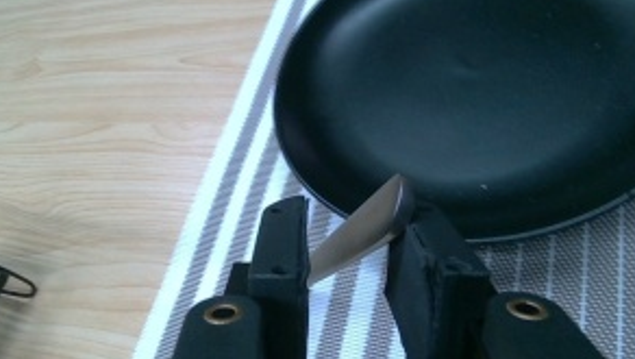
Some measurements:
the depth at point column 633, row 142? Report lengths in metres. Just the number.
0.198
Work out how far the black plate near column 514, row 72 is from the camera's viewpoint. Report lengths in metres. Just the number. If something is missing from the image, reply 'NOT_FOUND'.
0.247
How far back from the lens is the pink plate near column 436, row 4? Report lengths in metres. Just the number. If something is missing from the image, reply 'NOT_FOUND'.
NOT_FOUND
Say whether point column 362, row 27 is located less than 0.66 meters from the camera that shot this. Reply YES or NO.
YES
